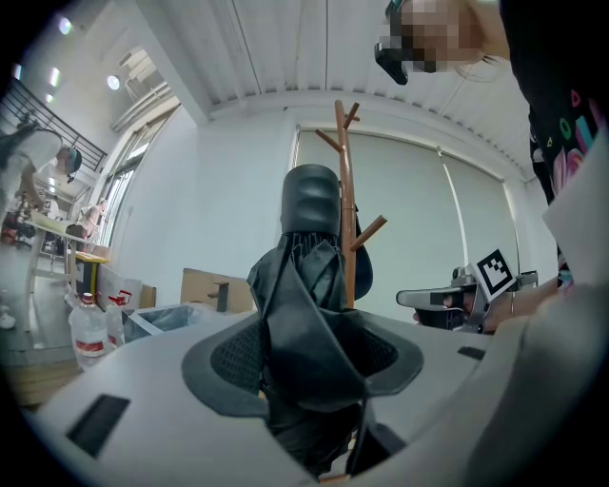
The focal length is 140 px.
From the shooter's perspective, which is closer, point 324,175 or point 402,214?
point 324,175

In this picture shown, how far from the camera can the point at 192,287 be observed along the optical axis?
0.848 metres

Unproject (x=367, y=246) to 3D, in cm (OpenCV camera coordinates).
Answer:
(52.9, 3.1, 112.8)

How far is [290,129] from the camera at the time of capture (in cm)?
117.4

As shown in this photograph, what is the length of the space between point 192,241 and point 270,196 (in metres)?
0.721

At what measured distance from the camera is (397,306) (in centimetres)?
100.6

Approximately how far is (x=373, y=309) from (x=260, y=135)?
6.129ft

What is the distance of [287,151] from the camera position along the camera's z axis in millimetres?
1098

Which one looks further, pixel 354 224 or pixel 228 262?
pixel 228 262

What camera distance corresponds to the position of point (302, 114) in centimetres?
131.2

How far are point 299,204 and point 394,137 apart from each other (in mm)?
2086

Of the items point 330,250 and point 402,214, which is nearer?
point 330,250

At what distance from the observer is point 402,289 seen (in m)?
1.031

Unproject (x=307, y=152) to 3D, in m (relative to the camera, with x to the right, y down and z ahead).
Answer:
(0.044, -0.952, 1.365)

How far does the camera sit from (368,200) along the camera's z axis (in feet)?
3.996

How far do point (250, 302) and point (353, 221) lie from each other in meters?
0.793

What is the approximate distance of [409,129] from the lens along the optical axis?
4.092 feet

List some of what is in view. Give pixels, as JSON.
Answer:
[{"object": "umbrella", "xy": [310, 313]}]
